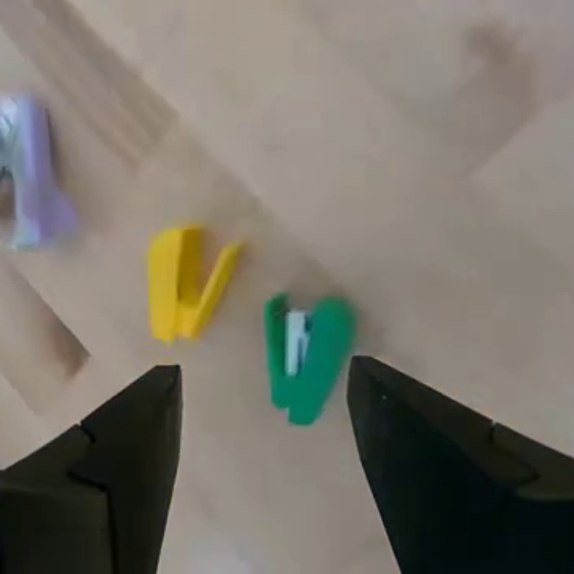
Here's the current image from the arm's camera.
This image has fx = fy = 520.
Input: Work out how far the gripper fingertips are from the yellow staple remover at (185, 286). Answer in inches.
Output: 2.6 inches.
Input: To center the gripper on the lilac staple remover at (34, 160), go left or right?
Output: Left.
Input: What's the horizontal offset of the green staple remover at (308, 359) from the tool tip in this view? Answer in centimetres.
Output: Right by 1.7 centimetres.
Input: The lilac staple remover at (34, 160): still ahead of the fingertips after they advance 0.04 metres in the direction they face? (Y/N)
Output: Y.
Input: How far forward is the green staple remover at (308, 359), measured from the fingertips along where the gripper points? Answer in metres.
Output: 0.042 metres.
